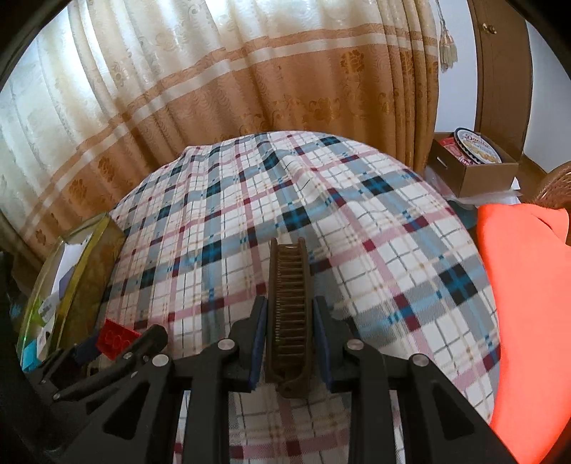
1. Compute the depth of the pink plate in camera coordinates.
The camera can't see the pink plate from here.
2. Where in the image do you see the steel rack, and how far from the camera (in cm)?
I can't answer that: there isn't a steel rack in the photo.
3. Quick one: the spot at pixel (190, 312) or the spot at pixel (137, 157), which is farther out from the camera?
The spot at pixel (137, 157)
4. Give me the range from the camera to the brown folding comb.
12.3 cm
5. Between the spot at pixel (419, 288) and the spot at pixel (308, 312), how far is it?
6.9 cm
